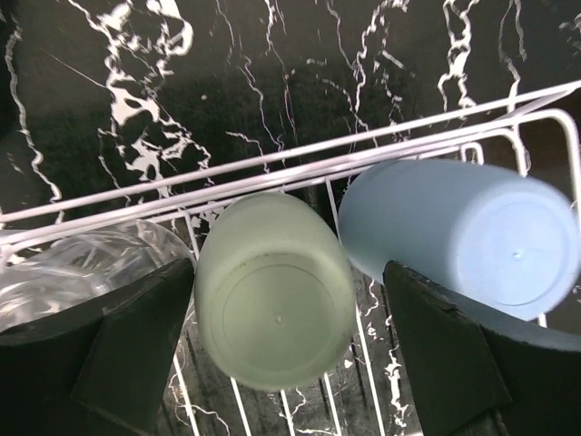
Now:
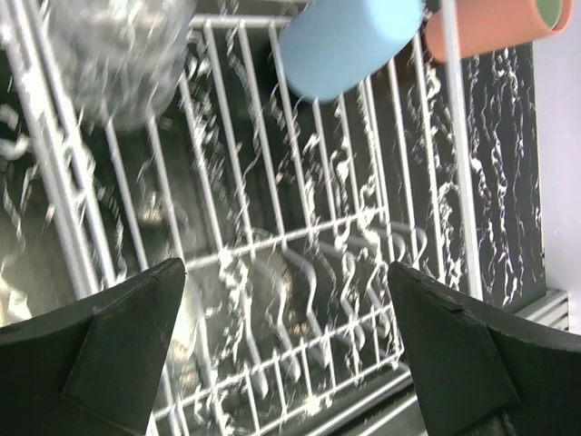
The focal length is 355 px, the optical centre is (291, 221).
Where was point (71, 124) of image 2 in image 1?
hidden
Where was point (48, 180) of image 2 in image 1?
hidden
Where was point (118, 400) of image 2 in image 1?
on the gripper
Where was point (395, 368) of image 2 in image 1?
out of view
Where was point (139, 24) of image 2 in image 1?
hidden
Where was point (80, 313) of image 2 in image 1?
on the gripper
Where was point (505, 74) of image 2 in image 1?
out of view
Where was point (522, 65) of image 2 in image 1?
out of view
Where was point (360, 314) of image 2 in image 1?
out of view
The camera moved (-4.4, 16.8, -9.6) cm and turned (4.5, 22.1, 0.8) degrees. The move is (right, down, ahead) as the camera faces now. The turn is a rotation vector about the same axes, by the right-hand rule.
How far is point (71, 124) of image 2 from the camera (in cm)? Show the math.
Same point in image 1: hidden, so can't triangulate
Estimated depth ≈ 25.5 cm
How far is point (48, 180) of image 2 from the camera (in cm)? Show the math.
Same point in image 1: hidden, so can't triangulate
Estimated depth ≈ 25.0 cm
